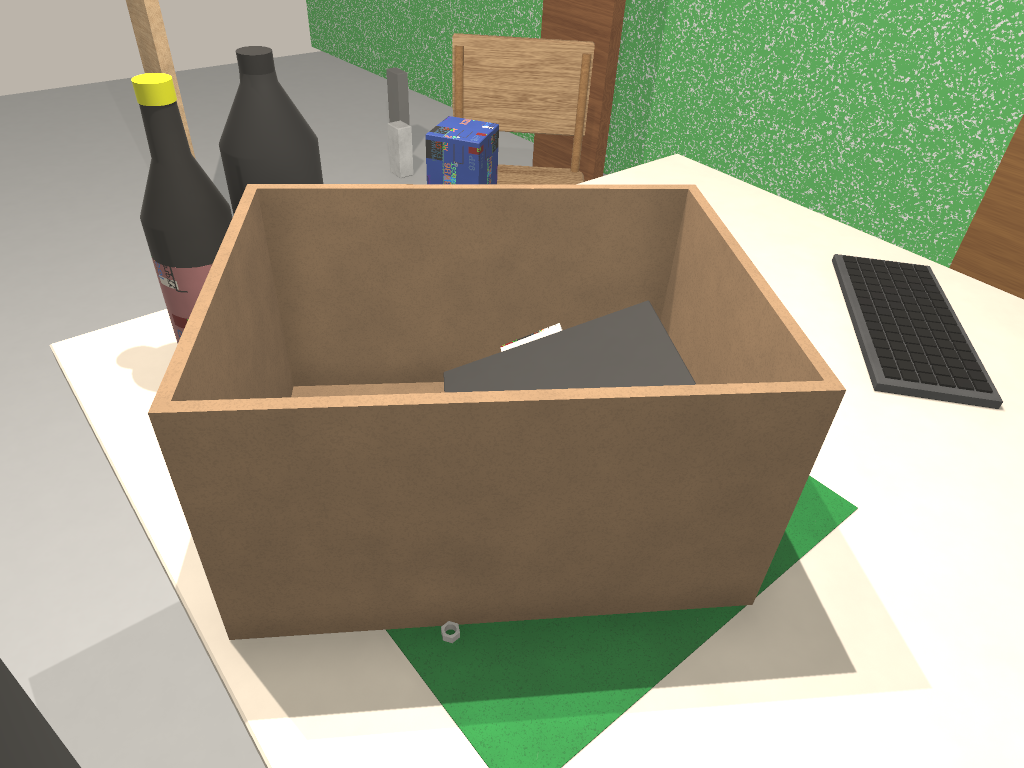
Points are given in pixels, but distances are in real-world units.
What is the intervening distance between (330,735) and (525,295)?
418mm

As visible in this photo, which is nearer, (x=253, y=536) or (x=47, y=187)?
(x=253, y=536)

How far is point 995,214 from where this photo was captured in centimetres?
160.6

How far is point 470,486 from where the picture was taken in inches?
17.70

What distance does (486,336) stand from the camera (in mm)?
734

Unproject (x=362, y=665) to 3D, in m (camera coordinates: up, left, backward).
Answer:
(-0.202, 0.107, -0.516)

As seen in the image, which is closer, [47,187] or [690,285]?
[690,285]

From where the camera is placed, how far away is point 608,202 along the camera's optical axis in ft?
2.149

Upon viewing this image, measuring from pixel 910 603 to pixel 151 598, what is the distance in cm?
151.0

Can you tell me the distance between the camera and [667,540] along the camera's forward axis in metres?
0.505

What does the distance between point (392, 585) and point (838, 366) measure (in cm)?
58.6

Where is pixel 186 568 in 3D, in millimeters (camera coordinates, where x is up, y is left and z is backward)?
(-147, 260, -573)

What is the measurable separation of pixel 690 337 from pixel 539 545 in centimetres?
27.0

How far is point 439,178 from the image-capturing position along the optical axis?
822 mm

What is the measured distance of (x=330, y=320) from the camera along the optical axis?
2.305ft

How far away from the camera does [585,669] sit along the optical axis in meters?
0.520

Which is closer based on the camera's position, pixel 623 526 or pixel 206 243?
pixel 623 526
